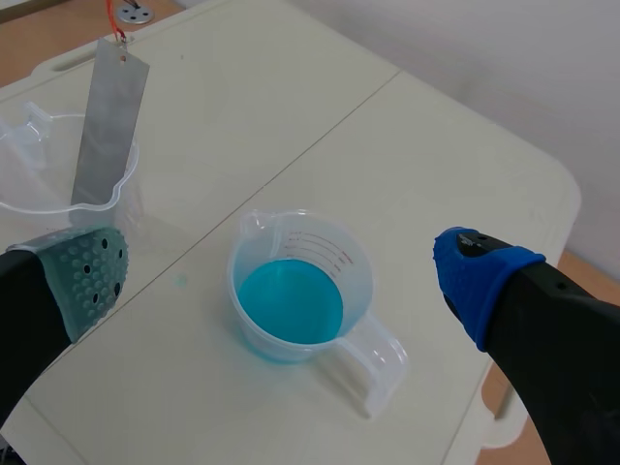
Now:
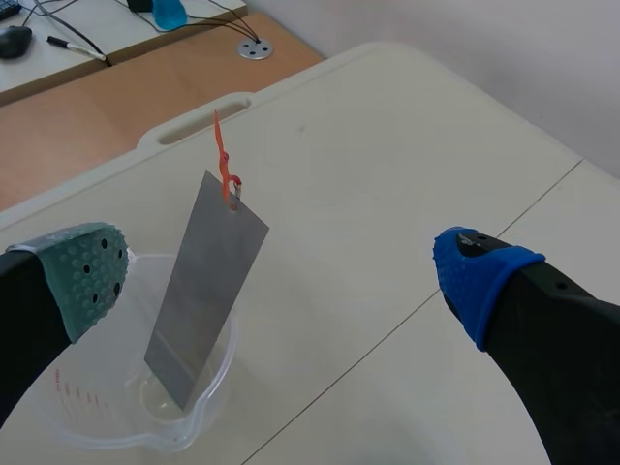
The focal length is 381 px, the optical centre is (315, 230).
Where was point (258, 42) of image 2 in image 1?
[137, 7]
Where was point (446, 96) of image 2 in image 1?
[299, 30]
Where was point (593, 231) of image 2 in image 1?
[407, 114]
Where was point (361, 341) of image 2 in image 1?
[242, 193]
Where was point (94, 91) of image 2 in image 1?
out of view
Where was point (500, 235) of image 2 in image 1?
[342, 121]
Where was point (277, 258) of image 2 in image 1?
[171, 147]
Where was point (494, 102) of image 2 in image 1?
[337, 33]
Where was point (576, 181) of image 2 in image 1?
[397, 84]
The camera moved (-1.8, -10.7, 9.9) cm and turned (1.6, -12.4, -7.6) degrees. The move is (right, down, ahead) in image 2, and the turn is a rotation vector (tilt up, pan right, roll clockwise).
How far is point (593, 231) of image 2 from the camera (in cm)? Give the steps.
Match in image 1: (407, 114)
Lens distortion: small
With the camera's turn undone = (407, 114) rotated by (-1.6, 12.4, 7.6) degrees = (515, 136)
Parallax in y = 136 − 231 = -95 px
Pixels from centre = 136 − 230 = -94 px
Depth = (focal length × move down − pixels from centre × move ahead) ÷ parallax = (381 × (-10.7) − (-94) × 9.9) ÷ (-95) = (-4076.7 − (-930.6)) ÷ (-95) = -3146.1 ÷ (-95) = 33.1 cm
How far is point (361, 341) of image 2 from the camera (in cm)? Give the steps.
Match in image 1: (242, 193)
Lens distortion: small
With the camera's turn undone = (242, 193) rotated by (-1.6, 12.4, 7.6) degrees = (330, 201)
Parallax in y = 201 − 341 = -140 px
Pixels from centre = 201 − 230 = -29 px
Depth = (focal length × move down − pixels from centre × move ahead) ÷ parallax = (381 × (-10.7) − (-29) × 9.9) ÷ (-140) = (-4076.7 − (-287.1)) ÷ (-140) = -3789.6 ÷ (-140) = 27.1 cm
